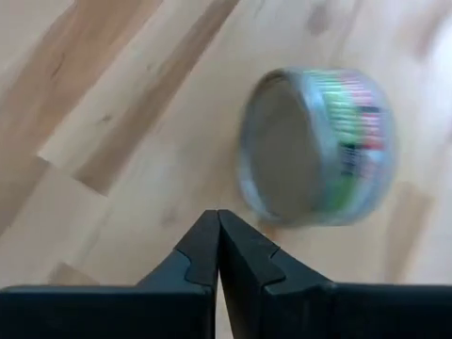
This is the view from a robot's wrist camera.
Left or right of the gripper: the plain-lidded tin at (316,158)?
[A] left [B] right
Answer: [B] right
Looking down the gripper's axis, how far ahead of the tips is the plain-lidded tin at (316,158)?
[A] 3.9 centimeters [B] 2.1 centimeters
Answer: [B] 2.1 centimeters
